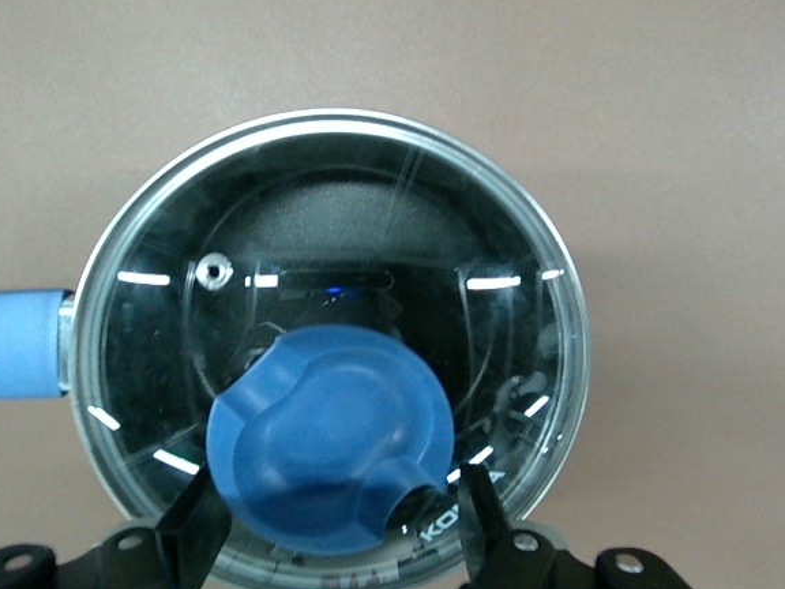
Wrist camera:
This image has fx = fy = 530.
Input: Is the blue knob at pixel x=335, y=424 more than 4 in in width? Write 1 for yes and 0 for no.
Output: 0
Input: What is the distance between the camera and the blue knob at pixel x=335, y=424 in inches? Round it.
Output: 5 in
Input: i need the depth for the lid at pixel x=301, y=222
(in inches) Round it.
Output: 7 in
